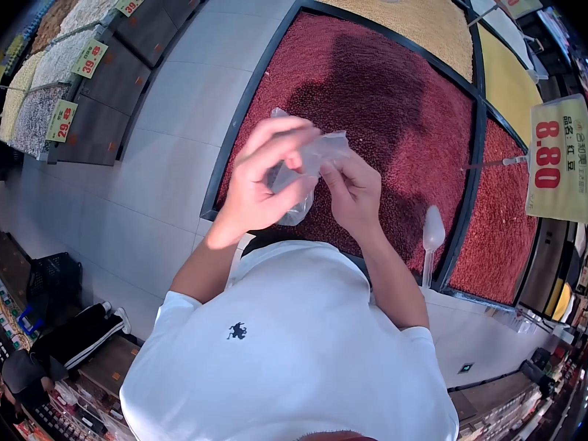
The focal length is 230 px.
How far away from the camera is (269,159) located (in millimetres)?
216

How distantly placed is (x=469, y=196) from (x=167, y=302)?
920mm

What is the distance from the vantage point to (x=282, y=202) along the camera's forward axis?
23.6 cm

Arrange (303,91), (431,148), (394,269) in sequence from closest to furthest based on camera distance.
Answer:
(394,269) < (303,91) < (431,148)

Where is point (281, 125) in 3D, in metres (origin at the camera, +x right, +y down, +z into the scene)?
(-0.013, -0.099, 0.219)

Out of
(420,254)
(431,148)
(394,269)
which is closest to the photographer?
(394,269)

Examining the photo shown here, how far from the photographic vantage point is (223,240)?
0.279 meters

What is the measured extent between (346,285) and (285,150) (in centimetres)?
24.1

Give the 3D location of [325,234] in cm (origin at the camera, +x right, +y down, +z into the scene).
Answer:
(8.5, 3.8, 59.8)

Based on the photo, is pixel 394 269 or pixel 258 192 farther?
pixel 394 269

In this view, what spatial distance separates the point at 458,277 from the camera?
27.15 inches

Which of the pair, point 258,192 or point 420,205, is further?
point 420,205

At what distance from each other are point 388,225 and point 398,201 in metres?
0.072

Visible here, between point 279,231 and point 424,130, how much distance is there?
0.501m

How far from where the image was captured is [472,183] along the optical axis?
2.031 feet

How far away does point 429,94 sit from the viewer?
50.2 centimetres

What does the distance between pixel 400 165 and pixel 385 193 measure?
3.19 inches

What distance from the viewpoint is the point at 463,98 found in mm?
629

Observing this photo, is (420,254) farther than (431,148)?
Yes

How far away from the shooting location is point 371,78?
43.1cm

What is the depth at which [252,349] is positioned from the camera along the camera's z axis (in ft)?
0.614

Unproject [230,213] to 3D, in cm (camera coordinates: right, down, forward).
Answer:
(-7.4, -0.8, 25.5)

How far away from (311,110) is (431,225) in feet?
1.589
